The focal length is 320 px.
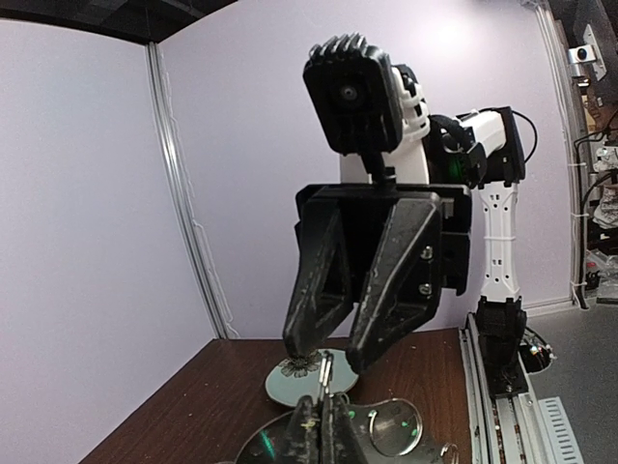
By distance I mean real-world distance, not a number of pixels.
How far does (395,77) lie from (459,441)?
1.590 feet

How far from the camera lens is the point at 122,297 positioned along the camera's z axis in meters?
0.667

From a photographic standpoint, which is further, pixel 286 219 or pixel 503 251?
pixel 286 219

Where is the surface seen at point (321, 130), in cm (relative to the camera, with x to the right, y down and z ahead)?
(0.6, -25.9, 73.1)

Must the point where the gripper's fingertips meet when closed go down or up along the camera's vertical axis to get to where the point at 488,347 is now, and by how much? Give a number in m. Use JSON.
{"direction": "down", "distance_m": 0.139}

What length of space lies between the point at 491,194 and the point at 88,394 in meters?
0.859

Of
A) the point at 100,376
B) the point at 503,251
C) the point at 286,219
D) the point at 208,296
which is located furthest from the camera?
the point at 208,296

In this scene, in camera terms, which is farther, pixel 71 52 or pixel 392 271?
pixel 71 52

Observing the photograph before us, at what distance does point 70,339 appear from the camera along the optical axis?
20.26 inches

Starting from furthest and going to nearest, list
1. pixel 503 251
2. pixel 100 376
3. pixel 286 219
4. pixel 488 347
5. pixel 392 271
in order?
pixel 286 219 > pixel 100 376 > pixel 488 347 > pixel 503 251 > pixel 392 271

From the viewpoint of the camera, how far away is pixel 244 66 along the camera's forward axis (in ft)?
2.424

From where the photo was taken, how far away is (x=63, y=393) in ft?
1.516

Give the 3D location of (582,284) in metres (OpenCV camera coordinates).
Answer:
(0.635, 0.103, 0.599)

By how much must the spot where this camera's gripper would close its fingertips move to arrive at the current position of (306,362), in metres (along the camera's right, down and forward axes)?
(-0.028, 0.220, 0.603)

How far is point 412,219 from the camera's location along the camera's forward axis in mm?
138

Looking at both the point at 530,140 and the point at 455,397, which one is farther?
the point at 530,140

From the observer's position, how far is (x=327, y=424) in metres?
0.074

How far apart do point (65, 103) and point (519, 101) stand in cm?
102.2

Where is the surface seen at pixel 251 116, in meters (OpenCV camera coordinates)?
(-0.170, -0.318, 0.773)

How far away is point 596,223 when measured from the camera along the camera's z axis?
94.4 cm

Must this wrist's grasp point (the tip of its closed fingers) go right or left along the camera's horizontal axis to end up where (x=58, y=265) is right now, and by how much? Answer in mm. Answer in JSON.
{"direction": "left", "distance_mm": 536}

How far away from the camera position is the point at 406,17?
1.945ft

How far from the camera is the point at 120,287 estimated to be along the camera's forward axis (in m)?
0.665

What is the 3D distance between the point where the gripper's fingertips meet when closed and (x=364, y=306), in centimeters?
4.1

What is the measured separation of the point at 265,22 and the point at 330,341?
82.9 cm

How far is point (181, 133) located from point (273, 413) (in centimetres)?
76.9

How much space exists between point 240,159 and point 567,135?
0.798m
